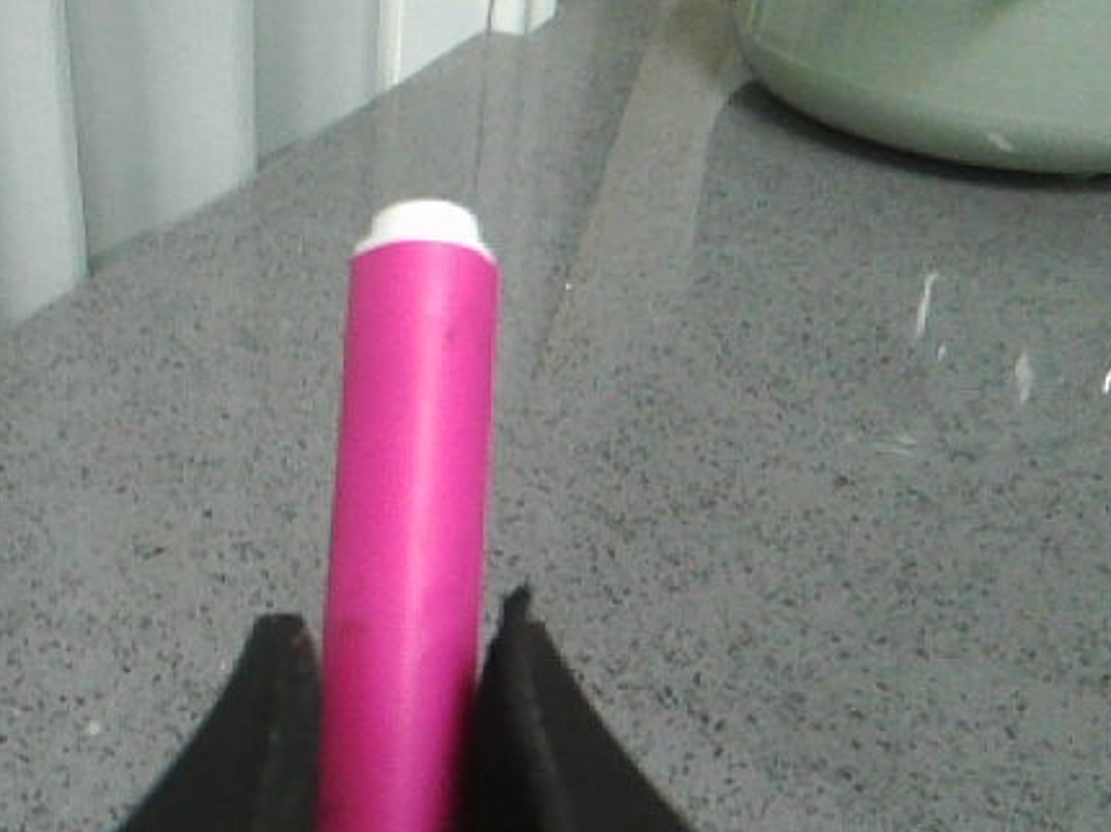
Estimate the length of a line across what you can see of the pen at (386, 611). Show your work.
Real span ≈ 1.4 cm
Edges: (326, 608), (481, 617)
Span in the image = √((481 − 326)² + (617 − 608)²) = 155 px
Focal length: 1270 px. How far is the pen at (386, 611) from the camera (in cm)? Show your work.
Distance = focal length × real span ÷ span in the image = 1270 × 1.4 ÷ 155 = 11.5 cm
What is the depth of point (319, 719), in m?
0.09
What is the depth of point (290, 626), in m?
0.11
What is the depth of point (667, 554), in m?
0.34
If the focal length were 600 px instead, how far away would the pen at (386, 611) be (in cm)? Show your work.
Distance = focal length × real span ÷ span in the image = 600 × 1.4 ÷ 155 = 5.4 cm
